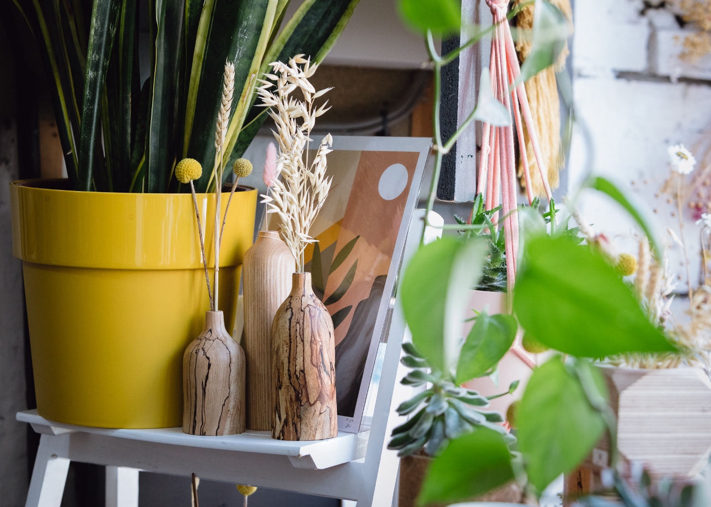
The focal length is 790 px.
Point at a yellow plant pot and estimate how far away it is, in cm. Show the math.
Pixel: (119, 294)
Edges: (89, 425), (142, 195)
Size in the image = sqrt((142 - 89)**2 + (425 - 195)**2) = 236 px
True size ~ 22.5 cm
Depth = focal length * true size / size in the image = 790 * 22.5 / 236 = 75.3 cm
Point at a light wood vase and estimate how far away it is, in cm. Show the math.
Pixel: (259, 320)
Edges: (255, 428), (269, 230)
Size in the image = sqrt((269 - 255)**2 + (428 - 230)**2) = 198 px
True size ~ 19.4 cm
Depth = focal length * true size / size in the image = 790 * 19.4 / 198 = 77.4 cm
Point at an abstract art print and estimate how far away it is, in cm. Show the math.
Pixel: (362, 251)
Edges: (341, 428), (377, 138)
Size in the image = sqrt((377 - 341)**2 + (428 - 138)**2) = 292 px
True size ~ 31.4 cm
Depth = focal length * true size / size in the image = 790 * 31.4 / 292 = 85.0 cm
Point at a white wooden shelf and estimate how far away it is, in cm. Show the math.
Pixel: (232, 443)
Edges: (19, 418), (363, 455)
Size in the image = sqrt((363 - 19)**2 + (455 - 418)**2) = 346 px
True size ~ 32.0 cm
Depth = focal length * true size / size in the image = 790 * 32.0 / 346 = 73.1 cm
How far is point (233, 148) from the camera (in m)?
0.855
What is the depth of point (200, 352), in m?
0.740
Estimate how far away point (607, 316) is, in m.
0.412
